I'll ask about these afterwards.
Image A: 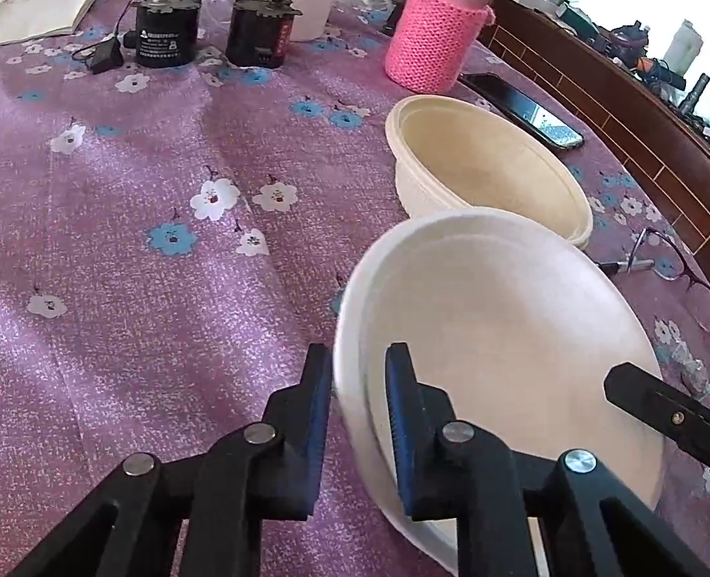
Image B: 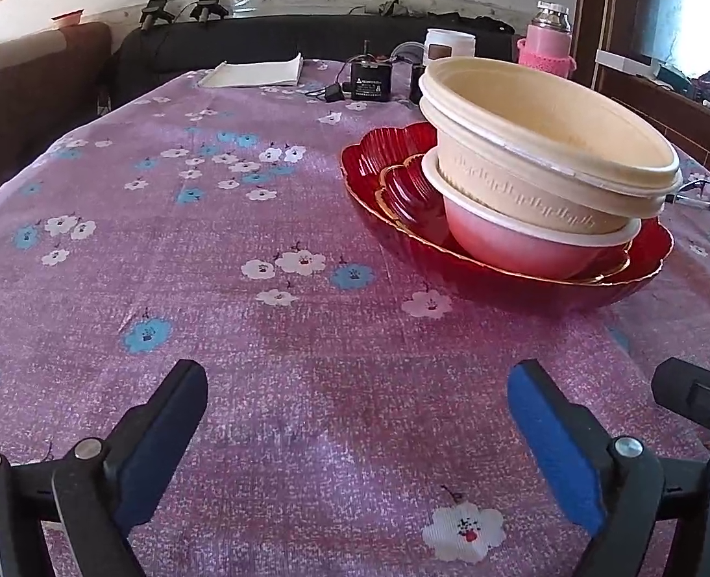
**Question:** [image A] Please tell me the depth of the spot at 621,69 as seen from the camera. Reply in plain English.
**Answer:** Estimated at 29.6 inches.

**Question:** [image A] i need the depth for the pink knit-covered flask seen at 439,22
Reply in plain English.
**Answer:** That's 11.8 inches.

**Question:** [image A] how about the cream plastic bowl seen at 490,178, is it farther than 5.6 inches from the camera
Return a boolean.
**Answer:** true

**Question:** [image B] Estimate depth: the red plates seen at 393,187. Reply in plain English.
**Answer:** 9.4 inches or so.

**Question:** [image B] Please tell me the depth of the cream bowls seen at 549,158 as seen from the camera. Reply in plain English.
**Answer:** The cream bowls seen at 549,158 sits about 5.0 inches away.

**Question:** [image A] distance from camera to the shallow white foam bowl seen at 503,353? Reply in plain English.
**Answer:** I'd estimate 6.8 inches.

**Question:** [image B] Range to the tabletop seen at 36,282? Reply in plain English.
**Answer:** 7.1 inches.

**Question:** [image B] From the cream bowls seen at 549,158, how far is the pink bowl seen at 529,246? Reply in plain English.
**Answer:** About 1.9 inches, straight-line.

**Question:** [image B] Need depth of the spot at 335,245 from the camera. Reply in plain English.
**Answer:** Estimated at 9.2 inches.

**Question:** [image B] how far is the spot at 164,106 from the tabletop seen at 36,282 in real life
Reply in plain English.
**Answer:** My estimate is 15.8 inches.

